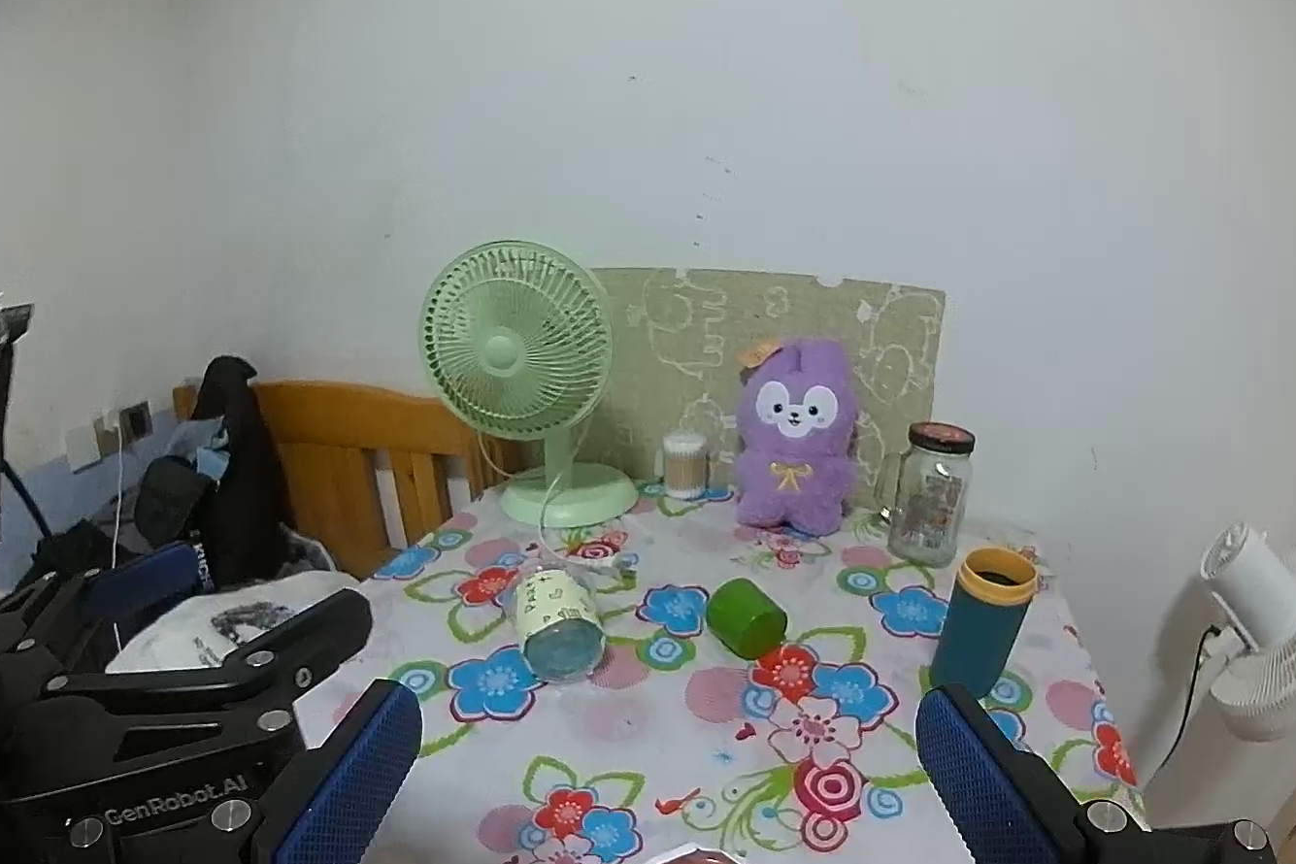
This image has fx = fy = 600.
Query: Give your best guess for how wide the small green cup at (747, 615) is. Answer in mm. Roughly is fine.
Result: 68
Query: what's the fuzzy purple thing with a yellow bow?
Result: It's a plush toy with a white-patched face.
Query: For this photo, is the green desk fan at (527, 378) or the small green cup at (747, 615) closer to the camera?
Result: small green cup
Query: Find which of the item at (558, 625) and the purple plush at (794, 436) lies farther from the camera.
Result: purple plush
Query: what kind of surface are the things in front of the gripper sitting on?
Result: They're on a table covered with a white, flower-patterned cloth.
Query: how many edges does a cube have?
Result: A cube has 12 edges.
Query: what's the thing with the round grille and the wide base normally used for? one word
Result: Cooling
